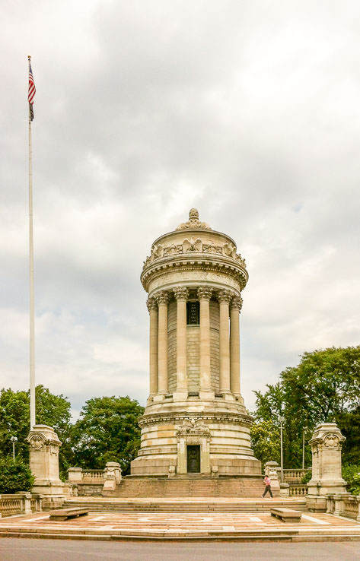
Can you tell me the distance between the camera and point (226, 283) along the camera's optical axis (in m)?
57.4

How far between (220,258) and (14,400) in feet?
89.0

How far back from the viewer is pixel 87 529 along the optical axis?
21109 mm

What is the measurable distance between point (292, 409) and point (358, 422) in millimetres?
8816

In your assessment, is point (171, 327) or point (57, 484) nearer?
point (57, 484)

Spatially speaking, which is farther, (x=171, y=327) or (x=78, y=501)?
(x=171, y=327)

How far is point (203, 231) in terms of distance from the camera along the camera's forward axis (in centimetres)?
5850

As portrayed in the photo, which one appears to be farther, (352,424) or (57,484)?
(352,424)

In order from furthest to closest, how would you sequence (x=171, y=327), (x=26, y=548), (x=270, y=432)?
1. (x=270, y=432)
2. (x=171, y=327)
3. (x=26, y=548)

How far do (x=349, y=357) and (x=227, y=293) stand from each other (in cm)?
1463

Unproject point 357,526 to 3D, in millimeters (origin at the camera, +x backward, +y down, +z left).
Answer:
(-24000, 9642, -6945)

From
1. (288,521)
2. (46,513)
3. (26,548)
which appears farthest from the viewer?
(46,513)

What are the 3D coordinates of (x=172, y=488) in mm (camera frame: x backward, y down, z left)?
(-41656, 14149, 517)

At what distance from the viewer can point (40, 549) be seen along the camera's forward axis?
56.5 ft

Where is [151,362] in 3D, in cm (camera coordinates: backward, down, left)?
(-5878, 792, 277)

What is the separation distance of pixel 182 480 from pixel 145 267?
22.9 metres

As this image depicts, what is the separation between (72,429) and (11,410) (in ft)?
35.1

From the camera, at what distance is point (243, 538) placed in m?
19.6

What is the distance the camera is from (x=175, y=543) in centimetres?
1898

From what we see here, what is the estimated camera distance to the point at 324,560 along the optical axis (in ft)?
50.3

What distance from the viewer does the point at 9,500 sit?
96.4 ft

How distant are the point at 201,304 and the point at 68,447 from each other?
28.6 metres

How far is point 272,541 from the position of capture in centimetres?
1967
